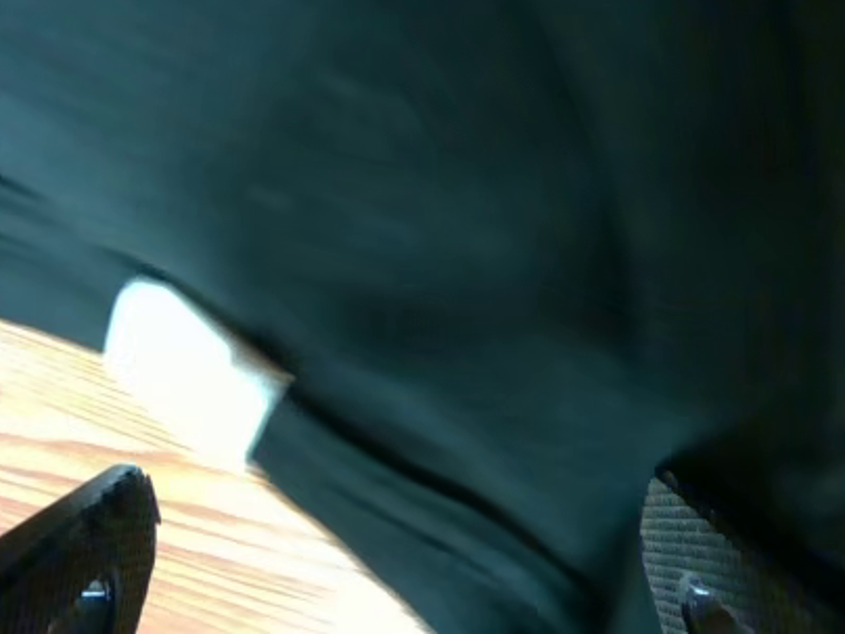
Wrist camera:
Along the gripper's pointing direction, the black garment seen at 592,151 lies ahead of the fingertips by four centimetres.
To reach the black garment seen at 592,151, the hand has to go right.
